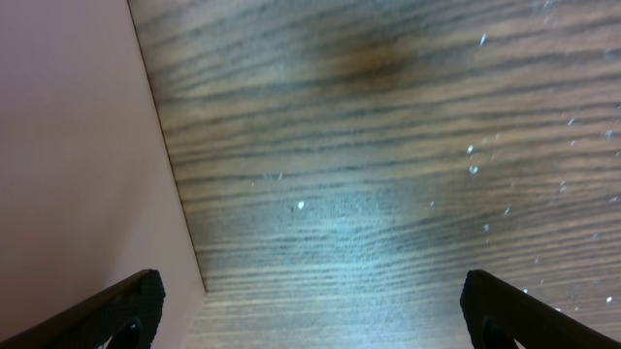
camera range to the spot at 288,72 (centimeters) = 11.6
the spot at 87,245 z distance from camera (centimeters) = 8.9
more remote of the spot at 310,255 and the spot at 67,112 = spot at 310,255
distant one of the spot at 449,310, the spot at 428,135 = spot at 449,310
